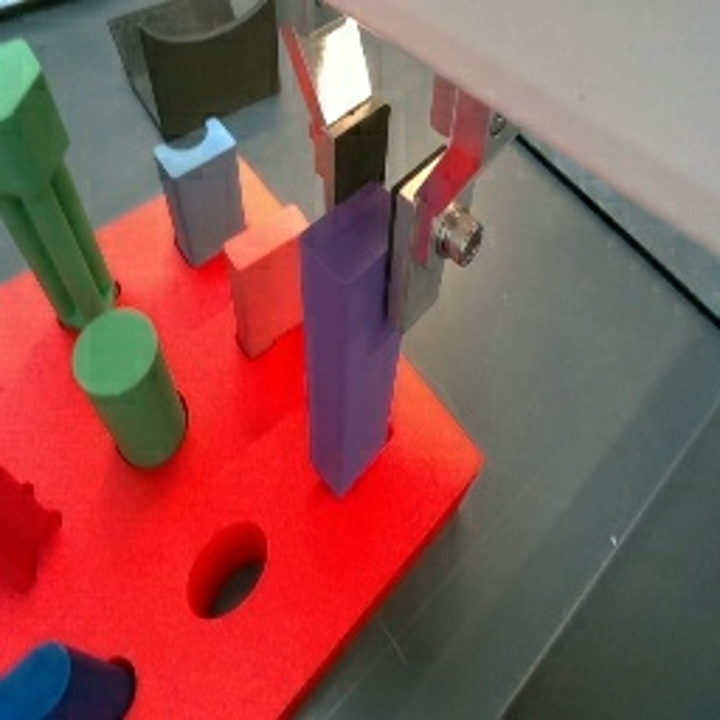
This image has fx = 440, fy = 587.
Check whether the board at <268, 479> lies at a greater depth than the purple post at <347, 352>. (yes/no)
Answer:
yes
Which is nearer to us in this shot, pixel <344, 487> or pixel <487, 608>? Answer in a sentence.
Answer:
It's pixel <344, 487>.
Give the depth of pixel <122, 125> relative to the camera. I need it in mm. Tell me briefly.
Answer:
Estimated at 395 millimetres.
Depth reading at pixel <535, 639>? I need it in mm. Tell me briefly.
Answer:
Close to 234 millimetres.
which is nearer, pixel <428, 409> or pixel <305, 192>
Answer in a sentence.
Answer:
Pixel <428, 409> is the nearer one.
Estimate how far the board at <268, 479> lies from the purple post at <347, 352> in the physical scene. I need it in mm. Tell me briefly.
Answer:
88 millimetres
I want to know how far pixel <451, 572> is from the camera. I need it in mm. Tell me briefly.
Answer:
Depth: 246 millimetres.
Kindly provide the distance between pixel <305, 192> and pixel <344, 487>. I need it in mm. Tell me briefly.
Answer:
~231 millimetres
